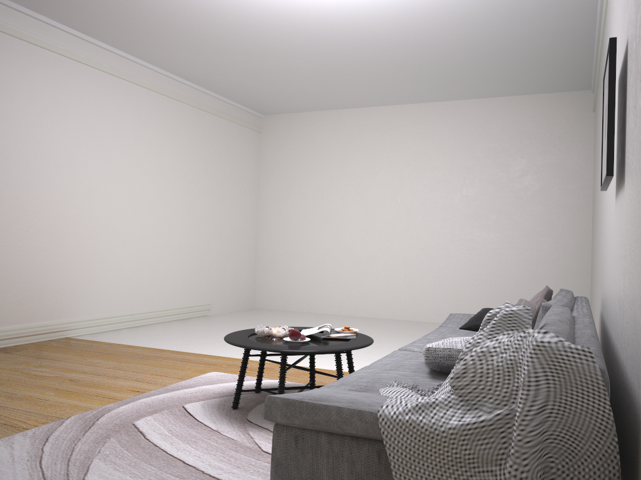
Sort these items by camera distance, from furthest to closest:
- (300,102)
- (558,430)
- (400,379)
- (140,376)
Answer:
(300,102) → (140,376) → (400,379) → (558,430)

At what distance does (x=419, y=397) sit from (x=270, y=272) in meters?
7.32

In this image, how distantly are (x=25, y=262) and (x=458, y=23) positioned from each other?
4752mm

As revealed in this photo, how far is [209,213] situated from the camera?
7997 millimetres

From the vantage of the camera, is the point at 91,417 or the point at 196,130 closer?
the point at 91,417

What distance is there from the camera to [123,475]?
2.37m

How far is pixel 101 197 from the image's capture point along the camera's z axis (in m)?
6.18

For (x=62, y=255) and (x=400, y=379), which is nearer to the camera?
(x=400, y=379)

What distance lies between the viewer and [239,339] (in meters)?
3.36

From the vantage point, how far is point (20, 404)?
3399 millimetres

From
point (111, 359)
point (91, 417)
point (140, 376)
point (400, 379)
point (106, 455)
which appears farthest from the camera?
point (111, 359)

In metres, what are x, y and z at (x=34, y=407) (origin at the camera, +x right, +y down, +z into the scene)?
(-1.85, 1.01, 3.33)

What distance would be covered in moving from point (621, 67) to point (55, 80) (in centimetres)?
525

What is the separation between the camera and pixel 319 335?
3.65m

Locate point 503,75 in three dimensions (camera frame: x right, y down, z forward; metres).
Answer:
(1.98, -2.03, 6.82)

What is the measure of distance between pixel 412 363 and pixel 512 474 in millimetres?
1235

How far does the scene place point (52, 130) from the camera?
5.59m

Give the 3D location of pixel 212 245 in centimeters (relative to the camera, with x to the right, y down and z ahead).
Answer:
(-190, 7, 809)

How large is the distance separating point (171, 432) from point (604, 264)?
115 inches

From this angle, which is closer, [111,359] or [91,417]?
[91,417]

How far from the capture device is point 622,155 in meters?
2.40

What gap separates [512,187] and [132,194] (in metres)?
4.96

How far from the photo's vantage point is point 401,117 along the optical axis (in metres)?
8.29
